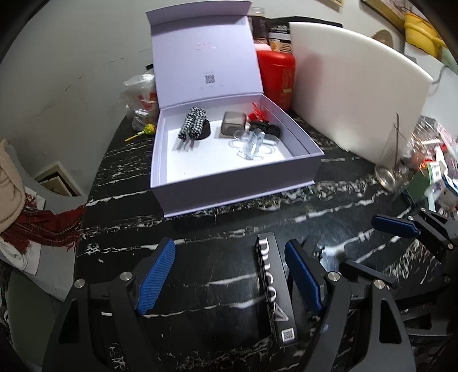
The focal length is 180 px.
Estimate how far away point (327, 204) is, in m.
0.226
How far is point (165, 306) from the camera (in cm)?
15.3
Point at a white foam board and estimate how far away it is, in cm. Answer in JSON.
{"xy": [352, 94], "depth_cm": 22.9}
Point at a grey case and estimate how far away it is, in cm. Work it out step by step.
Location: (233, 125)
Edges: (221, 123), (245, 124)
Apparent size = √((245 − 221)² + (124 − 123)²) = 24 px
Actual size ≈ 4.3 cm
Depth = focal length × actual size / apparent size = 180 × 4.3 / 24 = 32.2 cm
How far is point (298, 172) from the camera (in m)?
0.224
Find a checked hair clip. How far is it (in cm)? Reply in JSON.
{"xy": [193, 125], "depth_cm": 28.8}
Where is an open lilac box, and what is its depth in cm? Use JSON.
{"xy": [229, 160], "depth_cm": 28.4}
